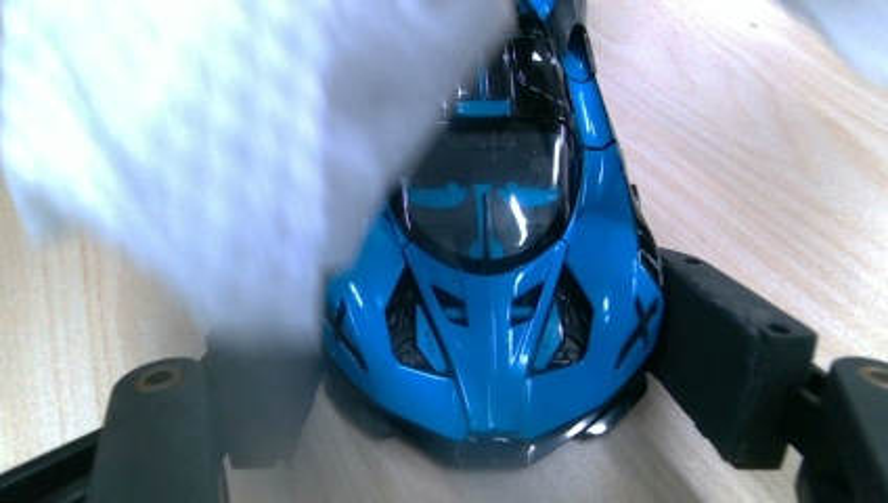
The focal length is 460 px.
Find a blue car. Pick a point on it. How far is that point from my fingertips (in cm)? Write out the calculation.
Where the fingertips would meet: pixel (479, 277), depth ≈ 11.2 cm
Blue car: pixel (495, 304), depth ≈ 7.5 cm
Ahead = object depth - fingertip depth = 7.5 - 11.2 = -3.7 cm
Right of the fingertips ≈ 0.0 cm
Down from the fingertips ≈ 0.2 cm
Distance = √(ahead² + right² + down²) = √((-3.7)² + 0.0² + 0.2²) = 3.7 cm
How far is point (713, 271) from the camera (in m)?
0.075
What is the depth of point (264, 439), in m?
0.067
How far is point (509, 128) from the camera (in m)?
0.086
